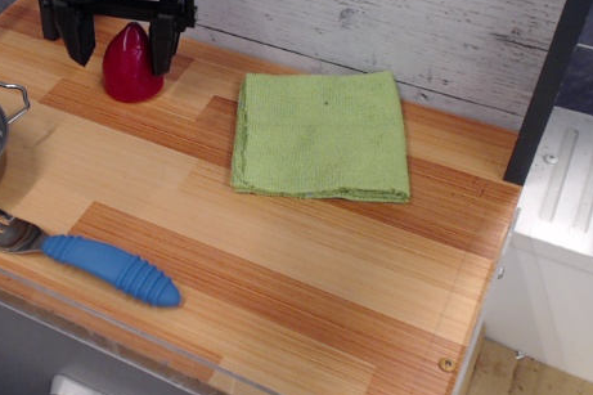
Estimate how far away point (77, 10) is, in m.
0.495
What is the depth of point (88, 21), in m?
0.525
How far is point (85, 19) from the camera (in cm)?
51.9
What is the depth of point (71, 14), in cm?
49.3
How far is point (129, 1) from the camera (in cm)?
49.4
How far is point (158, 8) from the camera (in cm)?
48.9
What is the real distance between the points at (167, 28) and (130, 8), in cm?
2.8
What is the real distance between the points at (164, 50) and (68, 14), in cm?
6.4
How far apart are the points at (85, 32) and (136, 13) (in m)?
0.048
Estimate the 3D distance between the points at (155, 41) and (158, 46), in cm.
0.4
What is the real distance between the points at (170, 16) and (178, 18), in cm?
1.1
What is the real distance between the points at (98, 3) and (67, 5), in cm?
1.9
